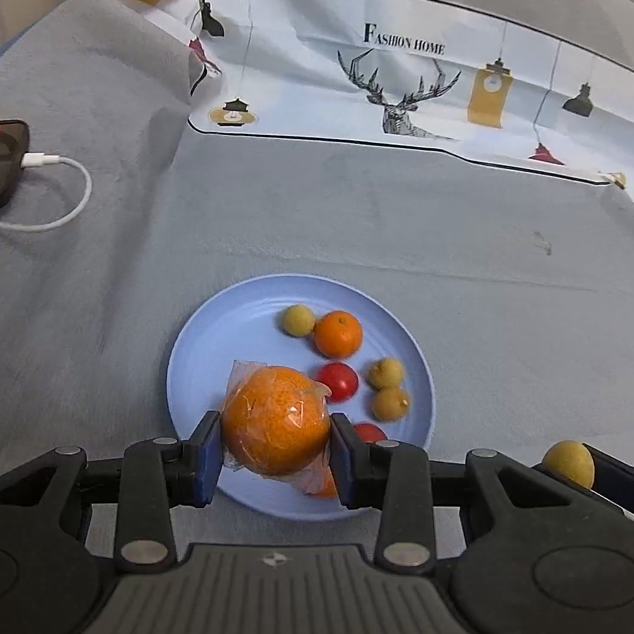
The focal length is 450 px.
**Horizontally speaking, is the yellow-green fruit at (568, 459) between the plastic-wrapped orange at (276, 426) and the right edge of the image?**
yes

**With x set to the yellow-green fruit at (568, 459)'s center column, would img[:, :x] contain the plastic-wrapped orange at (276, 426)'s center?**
yes

